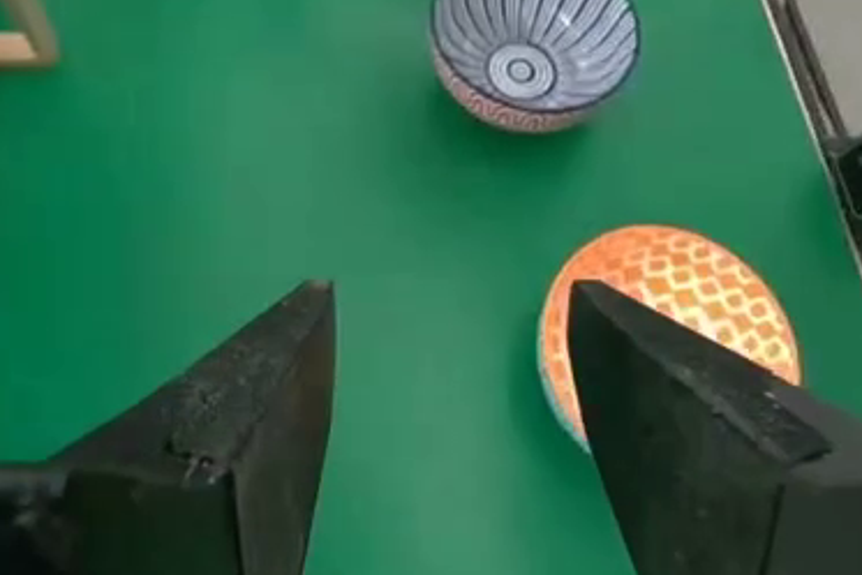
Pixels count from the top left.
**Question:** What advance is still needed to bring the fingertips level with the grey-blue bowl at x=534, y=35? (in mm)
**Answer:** roughly 375 mm

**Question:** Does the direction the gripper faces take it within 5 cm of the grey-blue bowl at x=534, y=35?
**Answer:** no

